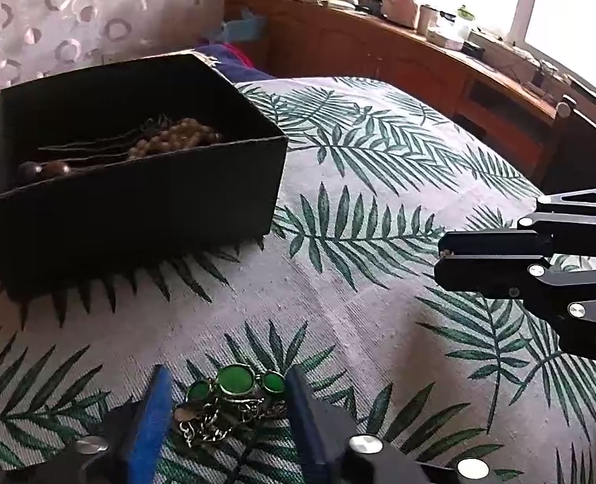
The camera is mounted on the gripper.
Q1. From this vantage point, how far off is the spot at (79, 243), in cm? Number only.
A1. 12.3

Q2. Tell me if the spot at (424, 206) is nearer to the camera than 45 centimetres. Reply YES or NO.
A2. YES.

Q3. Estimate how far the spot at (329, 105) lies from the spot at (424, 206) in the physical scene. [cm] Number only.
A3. 14.8

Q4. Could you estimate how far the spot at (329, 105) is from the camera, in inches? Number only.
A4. 12.9

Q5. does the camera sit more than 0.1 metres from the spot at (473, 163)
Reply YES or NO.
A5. YES.

